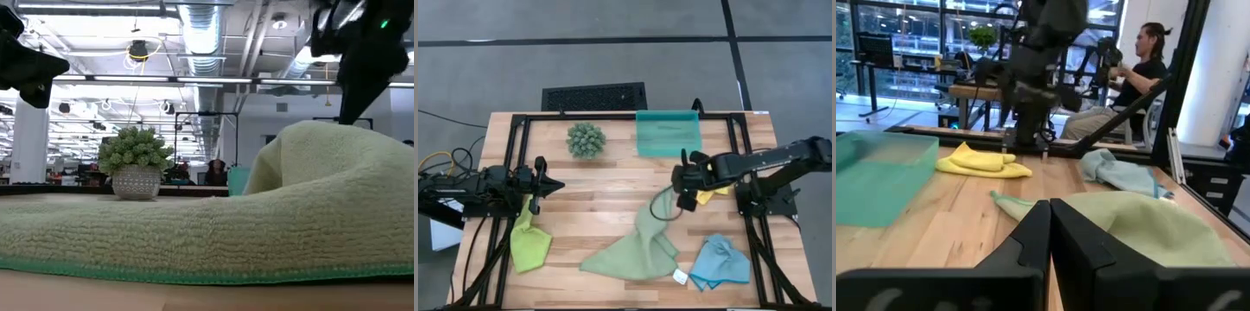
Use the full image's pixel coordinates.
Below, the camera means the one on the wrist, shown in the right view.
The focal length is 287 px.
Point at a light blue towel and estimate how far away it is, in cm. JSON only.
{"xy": [1117, 171], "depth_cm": 58.7}
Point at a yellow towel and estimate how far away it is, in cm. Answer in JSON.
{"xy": [984, 162], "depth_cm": 58.1}
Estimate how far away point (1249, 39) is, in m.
3.08
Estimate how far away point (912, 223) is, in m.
0.40
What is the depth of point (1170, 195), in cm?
56.7
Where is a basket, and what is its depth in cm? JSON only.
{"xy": [847, 175], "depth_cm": 50.5}
